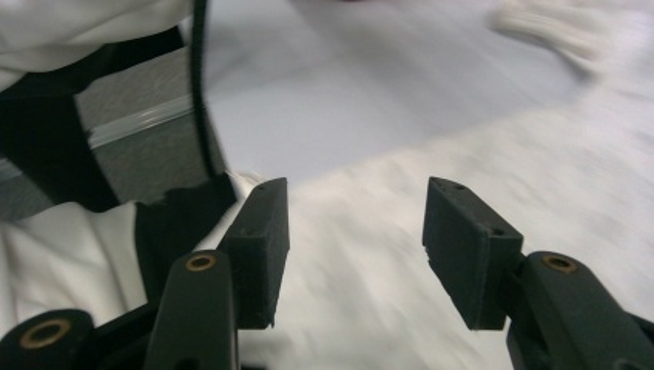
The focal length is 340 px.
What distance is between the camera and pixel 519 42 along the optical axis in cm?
25.4

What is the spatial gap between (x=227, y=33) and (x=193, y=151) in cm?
85.6

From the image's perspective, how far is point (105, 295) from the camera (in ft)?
0.754

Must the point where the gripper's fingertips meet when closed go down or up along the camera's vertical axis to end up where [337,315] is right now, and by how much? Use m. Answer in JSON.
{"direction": "down", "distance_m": 0.055}

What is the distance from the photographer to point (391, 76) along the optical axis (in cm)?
24.6

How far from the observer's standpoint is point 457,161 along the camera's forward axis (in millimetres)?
195

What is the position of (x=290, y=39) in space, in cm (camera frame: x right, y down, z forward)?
(-3.0, -12.2, 28.1)

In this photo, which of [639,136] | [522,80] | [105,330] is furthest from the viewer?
[522,80]

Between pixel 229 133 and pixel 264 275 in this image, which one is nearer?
pixel 264 275

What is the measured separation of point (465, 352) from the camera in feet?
0.448

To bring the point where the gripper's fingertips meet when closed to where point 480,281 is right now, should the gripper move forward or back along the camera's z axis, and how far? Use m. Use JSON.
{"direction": "back", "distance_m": 0.038}

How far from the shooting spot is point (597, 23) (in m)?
0.259

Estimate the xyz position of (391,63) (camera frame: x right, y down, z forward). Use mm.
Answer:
(49, -91, 253)

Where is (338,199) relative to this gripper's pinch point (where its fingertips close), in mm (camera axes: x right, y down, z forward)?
(-2, 2, 79)

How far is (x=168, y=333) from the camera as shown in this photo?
51 millimetres

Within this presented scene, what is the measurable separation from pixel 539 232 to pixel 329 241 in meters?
0.105

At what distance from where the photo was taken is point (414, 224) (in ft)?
0.567

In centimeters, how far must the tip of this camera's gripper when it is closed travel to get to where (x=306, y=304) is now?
7.4

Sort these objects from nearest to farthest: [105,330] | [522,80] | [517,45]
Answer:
[105,330], [522,80], [517,45]

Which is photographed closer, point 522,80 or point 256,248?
point 256,248

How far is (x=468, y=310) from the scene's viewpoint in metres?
0.079

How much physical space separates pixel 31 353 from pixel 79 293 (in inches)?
8.63

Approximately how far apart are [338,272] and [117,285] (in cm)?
17.5

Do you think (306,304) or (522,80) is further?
(522,80)

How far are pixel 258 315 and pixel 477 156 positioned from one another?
16.5cm

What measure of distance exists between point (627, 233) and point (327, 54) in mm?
219

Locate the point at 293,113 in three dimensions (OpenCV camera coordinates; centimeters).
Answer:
(-2.3, -4.9, 23.4)
